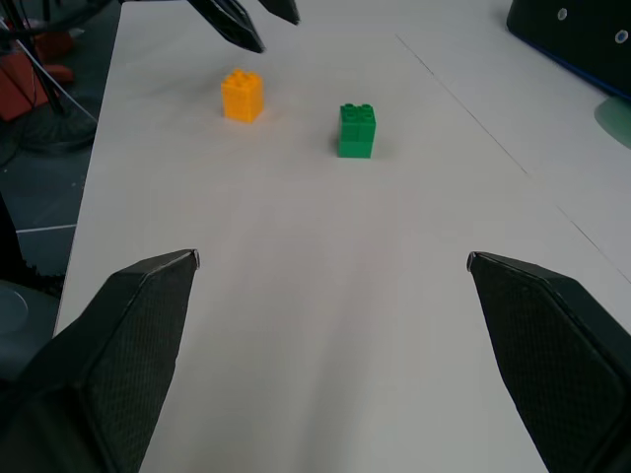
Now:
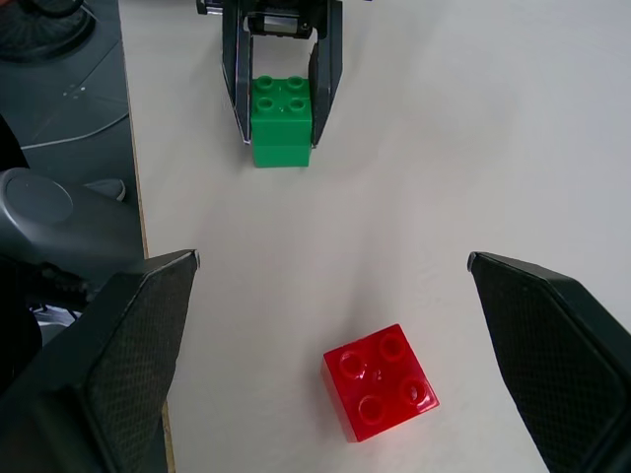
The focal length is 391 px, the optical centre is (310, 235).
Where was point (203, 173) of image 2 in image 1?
hidden
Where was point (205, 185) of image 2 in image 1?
hidden
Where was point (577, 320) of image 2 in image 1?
on the gripper
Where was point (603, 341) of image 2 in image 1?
on the gripper
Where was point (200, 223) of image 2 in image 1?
hidden
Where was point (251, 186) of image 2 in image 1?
hidden
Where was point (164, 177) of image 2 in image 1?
hidden
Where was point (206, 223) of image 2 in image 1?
hidden
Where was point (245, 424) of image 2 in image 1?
out of view
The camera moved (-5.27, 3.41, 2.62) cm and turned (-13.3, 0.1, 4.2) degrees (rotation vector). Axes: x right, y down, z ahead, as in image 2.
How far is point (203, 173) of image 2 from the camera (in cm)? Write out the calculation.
Match in image 1: hidden, so can't triangulate
Depth by eye ≈ 21.7 cm
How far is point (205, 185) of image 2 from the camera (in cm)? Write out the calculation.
Match in image 1: hidden, so can't triangulate
Depth by eye ≈ 21.3 cm
